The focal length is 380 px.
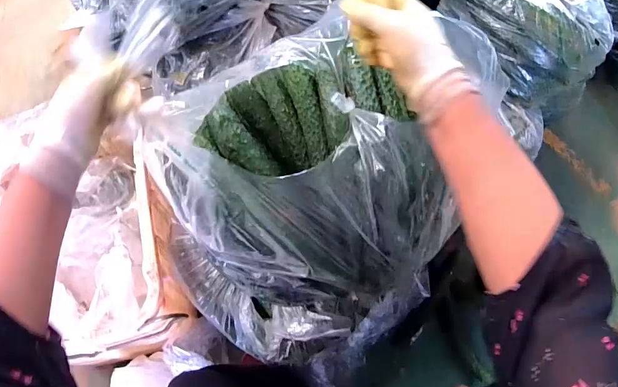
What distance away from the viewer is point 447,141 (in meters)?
0.31

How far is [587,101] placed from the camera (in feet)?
4.01

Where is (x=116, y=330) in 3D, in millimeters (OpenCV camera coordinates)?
(-338, 241, 583)

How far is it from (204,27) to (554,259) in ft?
2.35

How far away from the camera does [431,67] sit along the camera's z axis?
30.0 cm

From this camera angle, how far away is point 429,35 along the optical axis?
30.0 cm

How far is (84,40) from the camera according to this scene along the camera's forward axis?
1.62m

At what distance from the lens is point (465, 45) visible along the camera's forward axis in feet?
1.40

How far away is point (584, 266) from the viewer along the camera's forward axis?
0.774ft

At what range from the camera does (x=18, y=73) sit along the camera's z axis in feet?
5.33

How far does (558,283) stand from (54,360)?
406mm

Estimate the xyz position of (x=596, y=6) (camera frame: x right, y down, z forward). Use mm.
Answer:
(635, -410, 593)

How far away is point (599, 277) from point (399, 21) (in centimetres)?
27.4

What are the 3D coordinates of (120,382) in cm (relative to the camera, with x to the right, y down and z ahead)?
(-40.4, 40.3, 67.4)

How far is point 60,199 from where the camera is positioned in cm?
29.1
